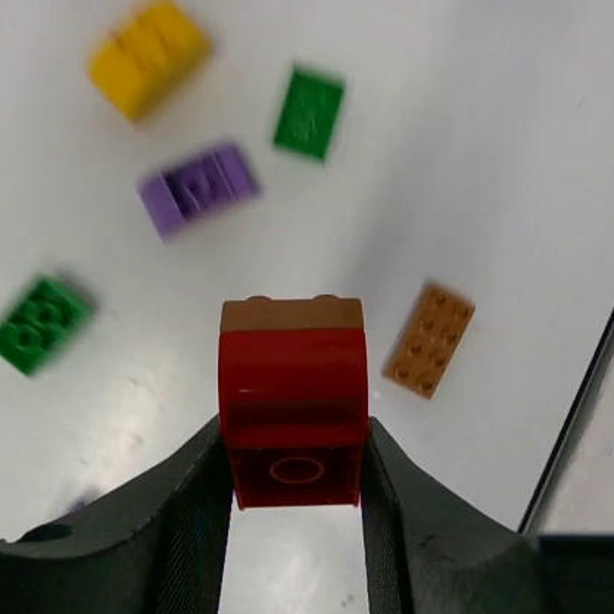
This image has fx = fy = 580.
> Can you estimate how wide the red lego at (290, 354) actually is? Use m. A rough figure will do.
Approx. 0.03 m.
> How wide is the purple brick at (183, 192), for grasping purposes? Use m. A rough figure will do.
Approx. 0.03 m.
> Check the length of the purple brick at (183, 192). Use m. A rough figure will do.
Approx. 0.06 m.
